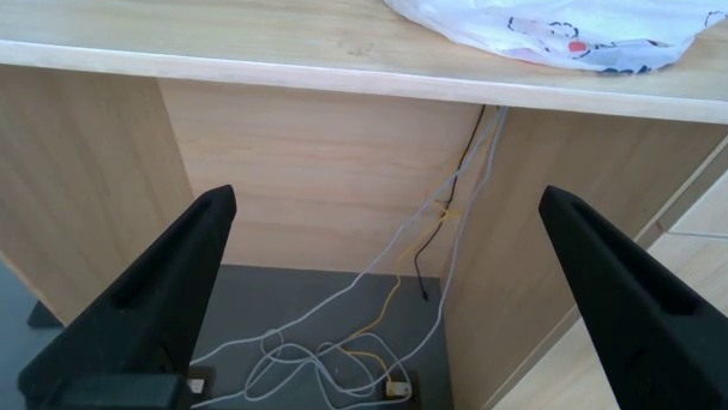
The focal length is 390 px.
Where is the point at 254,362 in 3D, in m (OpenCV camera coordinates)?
(-0.304, 0.439, 1.103)

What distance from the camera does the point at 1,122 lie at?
497 mm

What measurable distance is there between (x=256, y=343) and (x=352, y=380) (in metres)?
0.29

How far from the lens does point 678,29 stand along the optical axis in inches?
13.53

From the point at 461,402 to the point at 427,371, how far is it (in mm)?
135

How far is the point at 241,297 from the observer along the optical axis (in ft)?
4.02

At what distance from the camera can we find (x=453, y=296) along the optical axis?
3.748 feet

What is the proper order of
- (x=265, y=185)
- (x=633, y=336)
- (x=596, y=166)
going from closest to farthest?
(x=633, y=336)
(x=596, y=166)
(x=265, y=185)

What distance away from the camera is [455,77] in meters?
0.30

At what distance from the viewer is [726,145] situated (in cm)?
36.7

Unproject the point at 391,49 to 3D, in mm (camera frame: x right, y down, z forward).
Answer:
(23, -128, 333)

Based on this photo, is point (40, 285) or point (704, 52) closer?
point (704, 52)

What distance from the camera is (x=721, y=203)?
391 millimetres

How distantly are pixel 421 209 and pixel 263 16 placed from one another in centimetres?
79.5

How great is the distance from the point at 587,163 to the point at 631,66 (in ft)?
0.84

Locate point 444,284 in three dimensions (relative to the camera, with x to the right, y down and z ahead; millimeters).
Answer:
(252, 252, 1260)

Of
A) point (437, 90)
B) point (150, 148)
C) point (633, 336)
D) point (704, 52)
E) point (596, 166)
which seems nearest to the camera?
point (633, 336)

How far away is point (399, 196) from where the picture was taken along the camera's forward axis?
3.524 feet

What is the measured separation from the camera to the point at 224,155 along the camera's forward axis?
992mm

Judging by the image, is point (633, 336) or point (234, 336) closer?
point (633, 336)

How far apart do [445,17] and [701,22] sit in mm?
224

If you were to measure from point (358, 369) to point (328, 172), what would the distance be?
0.56 metres

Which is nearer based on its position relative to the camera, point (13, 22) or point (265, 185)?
point (13, 22)
